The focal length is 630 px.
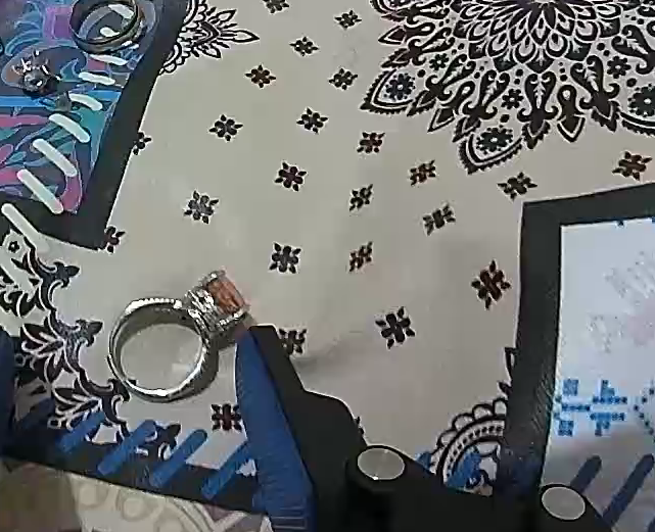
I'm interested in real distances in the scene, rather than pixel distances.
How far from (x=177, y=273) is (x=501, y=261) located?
6.8 centimetres

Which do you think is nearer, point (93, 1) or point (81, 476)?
point (81, 476)

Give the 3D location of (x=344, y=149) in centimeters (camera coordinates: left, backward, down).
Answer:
(-0.5, -15.0, -2.7)

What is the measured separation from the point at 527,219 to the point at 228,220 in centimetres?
6.5

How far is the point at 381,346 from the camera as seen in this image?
116 millimetres

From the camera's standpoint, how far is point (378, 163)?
0.143 m

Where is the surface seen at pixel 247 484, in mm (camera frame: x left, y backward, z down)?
(13, -117, 42)

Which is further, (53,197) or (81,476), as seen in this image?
(53,197)

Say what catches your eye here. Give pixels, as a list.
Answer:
- silver ring [173,337]

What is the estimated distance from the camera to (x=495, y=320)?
0.106 m

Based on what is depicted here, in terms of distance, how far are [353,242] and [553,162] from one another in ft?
0.146

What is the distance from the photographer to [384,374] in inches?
4.47

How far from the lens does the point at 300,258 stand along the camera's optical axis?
136 mm

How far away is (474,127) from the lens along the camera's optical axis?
0.444ft

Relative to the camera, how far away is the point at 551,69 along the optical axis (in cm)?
13.1

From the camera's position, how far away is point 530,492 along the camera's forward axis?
0.296 ft

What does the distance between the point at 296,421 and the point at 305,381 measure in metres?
0.025

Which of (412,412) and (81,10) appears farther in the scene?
(81,10)
